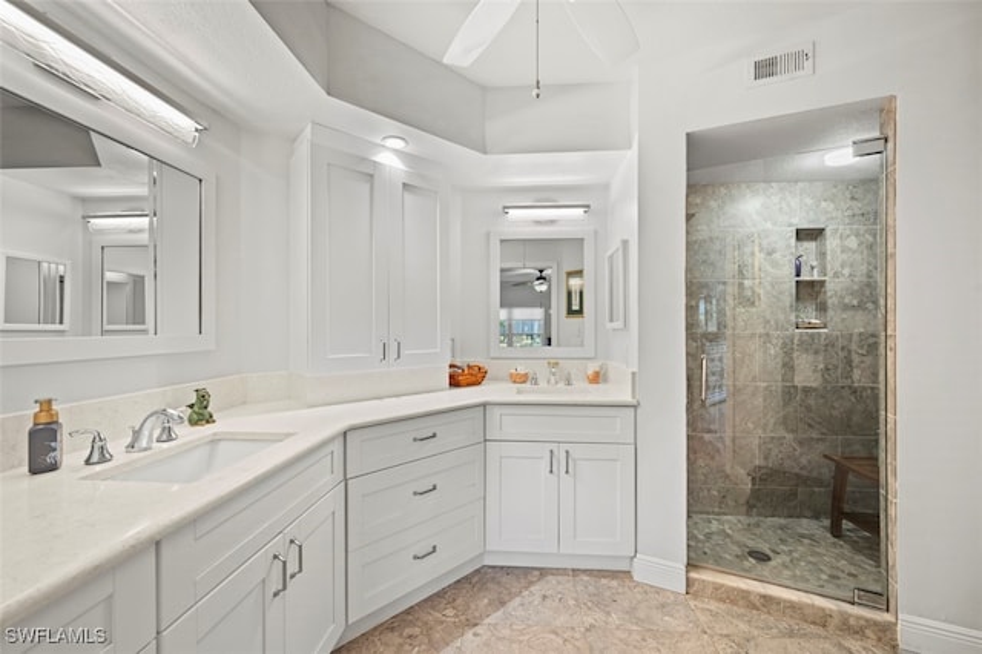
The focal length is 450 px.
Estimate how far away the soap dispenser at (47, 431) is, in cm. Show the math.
Endpoints: (44, 398), (44, 473)
Physical size ≈ 20.6 cm
Size in pixels = 473 - 398 = 75 px
Depth = focal length * physical size / size in pixels = 450 * 20.6 / 75 = 123.6 cm
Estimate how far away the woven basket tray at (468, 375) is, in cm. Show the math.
Endpoints: (448, 375), (487, 374)
Physical size ≈ 25.6 cm
Size in pixels = sqrt((487 - 448)^2 + (375 - 374)^2) = 39 px
Depth = focal length * physical size / size in pixels = 450 * 25.6 / 39 = 295.4 cm
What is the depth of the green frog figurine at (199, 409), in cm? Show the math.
Endpoints: (201, 387), (201, 426)
Physical size ≈ 15.7 cm
Size in pixels = 426 - 387 = 39 px
Depth = focal length * physical size / size in pixels = 450 * 15.7 / 39 = 181.2 cm
